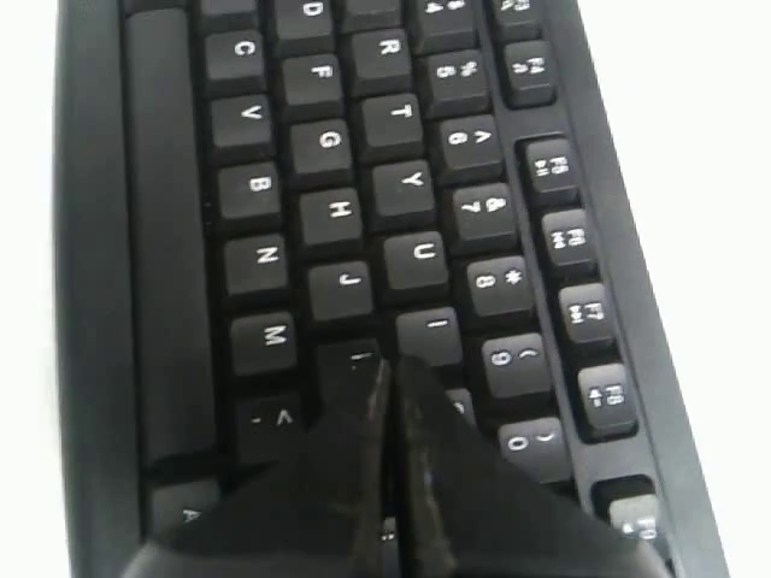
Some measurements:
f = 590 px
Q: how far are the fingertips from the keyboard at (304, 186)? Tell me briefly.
65 mm from the fingertips.
